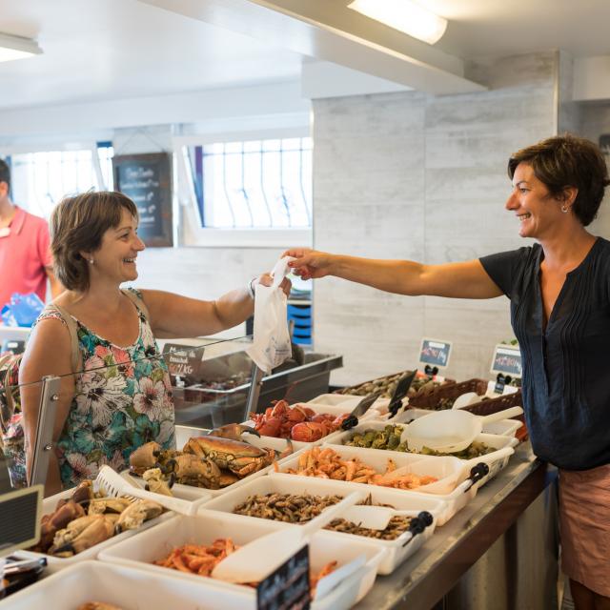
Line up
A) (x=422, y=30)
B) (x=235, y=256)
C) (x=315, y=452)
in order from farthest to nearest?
(x=235, y=256), (x=422, y=30), (x=315, y=452)

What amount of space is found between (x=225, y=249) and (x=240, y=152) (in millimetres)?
927

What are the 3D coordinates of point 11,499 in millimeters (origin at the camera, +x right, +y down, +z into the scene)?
(-518, 344, 1451)

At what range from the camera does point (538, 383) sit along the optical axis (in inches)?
97.3

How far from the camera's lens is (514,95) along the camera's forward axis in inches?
212

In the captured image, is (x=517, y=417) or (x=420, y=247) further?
(x=420, y=247)

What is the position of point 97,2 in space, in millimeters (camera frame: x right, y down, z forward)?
(-1051, -1535, 4168)

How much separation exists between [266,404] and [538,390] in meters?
0.93

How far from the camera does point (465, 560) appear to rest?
1.92 meters

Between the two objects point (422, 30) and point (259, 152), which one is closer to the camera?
point (422, 30)

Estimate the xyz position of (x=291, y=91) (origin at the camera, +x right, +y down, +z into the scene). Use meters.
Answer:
(-0.12, -1.83, 7.07)

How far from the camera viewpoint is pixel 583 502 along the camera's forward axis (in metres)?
2.54

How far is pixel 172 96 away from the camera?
754 cm

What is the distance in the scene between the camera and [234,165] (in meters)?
7.78

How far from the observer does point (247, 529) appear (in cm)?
177

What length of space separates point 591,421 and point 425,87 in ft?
11.2

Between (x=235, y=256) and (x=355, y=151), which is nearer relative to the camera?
(x=355, y=151)

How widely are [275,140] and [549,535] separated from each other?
518 cm

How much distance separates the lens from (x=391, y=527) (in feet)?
5.96

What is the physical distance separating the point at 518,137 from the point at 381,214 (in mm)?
1105

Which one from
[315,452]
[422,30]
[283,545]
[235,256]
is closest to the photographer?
[283,545]

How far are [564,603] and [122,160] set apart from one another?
6.00m

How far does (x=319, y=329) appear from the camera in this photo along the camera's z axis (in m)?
6.27
